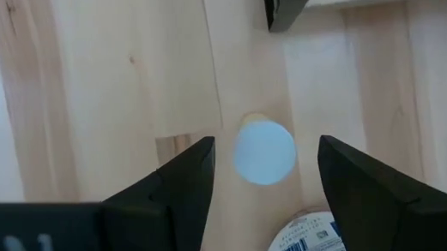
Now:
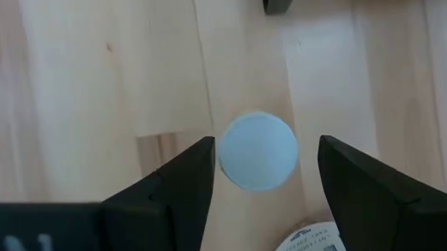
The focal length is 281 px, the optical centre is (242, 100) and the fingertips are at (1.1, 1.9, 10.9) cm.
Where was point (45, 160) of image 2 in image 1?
[75, 159]
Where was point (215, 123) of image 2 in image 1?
[224, 125]
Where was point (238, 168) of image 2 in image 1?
[246, 165]
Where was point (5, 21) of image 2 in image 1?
[41, 36]
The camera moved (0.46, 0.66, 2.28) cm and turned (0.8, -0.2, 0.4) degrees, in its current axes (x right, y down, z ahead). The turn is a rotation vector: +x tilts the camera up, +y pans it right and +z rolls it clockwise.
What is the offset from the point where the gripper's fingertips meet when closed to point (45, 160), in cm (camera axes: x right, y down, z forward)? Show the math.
In image 1: (75, 159)
Lens distortion: small
With the camera's turn undone = (75, 159) rotated by (-0.8, 0.2, -0.4) degrees = (76, 164)
Shift in x = 76 − 45 = 31 px
Pixels from centre = 76 − 242 = -166 px
Depth = (focal length × move right − pixels from centre × move ahead) ÷ shift = (281 × 0.46 − (-166) × 2.28) ÷ 31 = (129.26 − (-378.48)) ÷ 31 = 507.74 ÷ 31 = 16.4 cm
Right of the camera ≈ -11.7 cm
Down from the camera ≈ 3.6 cm
Offset = (right, down, depth) − fingertips = (-11.7, 3.6, 16.4) − (1.1, 1.9, 10.9) = (-12.8, 1.7, 5.5) cm
Between the fingers? no
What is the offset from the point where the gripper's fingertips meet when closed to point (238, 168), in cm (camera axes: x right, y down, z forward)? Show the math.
In image 1: (246, 165)
Lens distortion: small
With the camera's turn undone = (246, 165) rotated by (-0.8, 0.2, -0.4) degrees = (247, 169)
Shift in x = 247 − 238 = 9 px, too small to triangulate
Depth ≈ 9.1 cm
Right of the camera = (x − centre x) × depth ÷ focal length = (238 − 242) × 9.1 ÷ 281 = -0.1 cm
Down from the camera = (y − centre y) × depth ÷ focal length = (168 − 100) × 9.1 ÷ 281 = 2.2 cm
Offset = (right, down, depth) − fingertips = (-0.1, 2.2, 9.1) − (1.1, 1.9, 10.9) = (-1.2, 0.3, -1.8) cm
Between the fingers? yes
